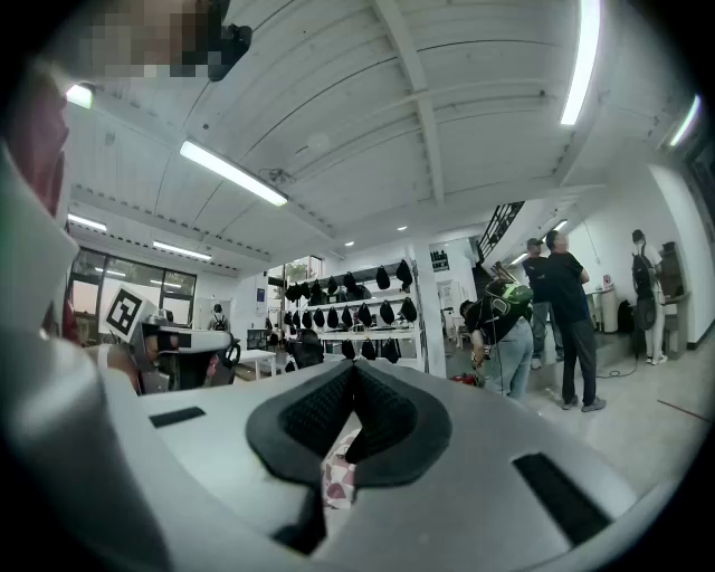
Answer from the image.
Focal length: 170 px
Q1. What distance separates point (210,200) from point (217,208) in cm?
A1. 20 cm.

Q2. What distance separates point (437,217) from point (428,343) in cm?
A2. 179 cm.

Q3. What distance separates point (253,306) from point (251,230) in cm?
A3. 317 cm.

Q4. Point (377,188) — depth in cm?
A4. 213 cm.

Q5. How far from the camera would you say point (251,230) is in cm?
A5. 280 cm.

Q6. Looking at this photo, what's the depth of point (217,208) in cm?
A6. 203 cm.

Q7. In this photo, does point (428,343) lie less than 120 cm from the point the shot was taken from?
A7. No.

